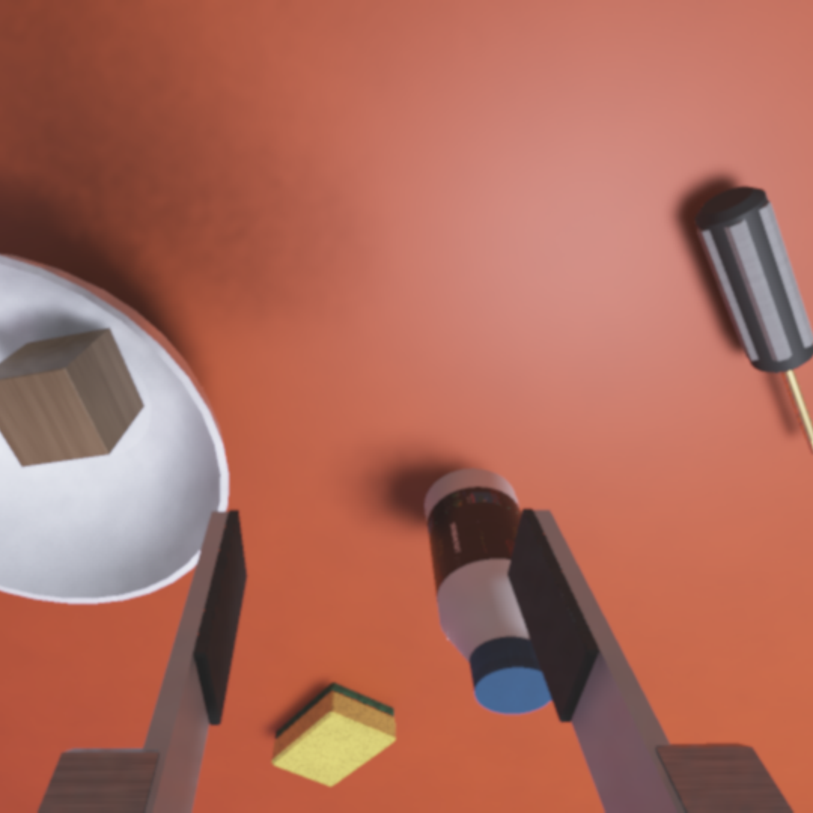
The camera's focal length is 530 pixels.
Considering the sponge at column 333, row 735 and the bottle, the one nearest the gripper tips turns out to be the bottle.
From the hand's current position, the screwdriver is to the right.
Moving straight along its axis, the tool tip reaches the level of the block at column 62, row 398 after 9 cm.
